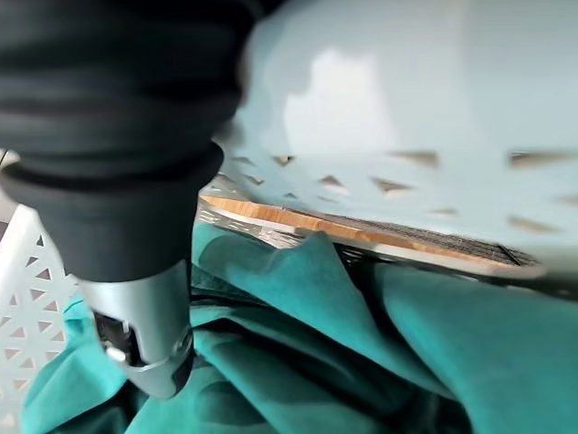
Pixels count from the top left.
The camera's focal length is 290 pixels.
the spot at pixel x=231, y=312 depth from viewpoint - 9 cm.
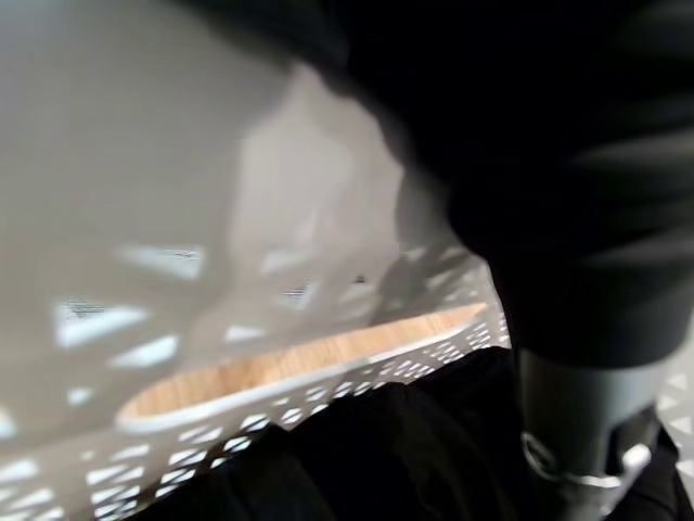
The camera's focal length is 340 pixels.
the spot at pixel x=251, y=237 depth from viewpoint - 7 cm.
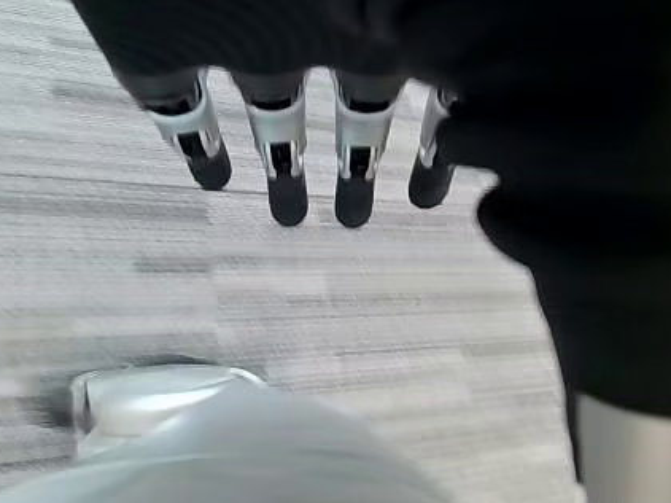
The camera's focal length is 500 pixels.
the spot at pixel x=294, y=19 depth from viewpoint - 8 cm.
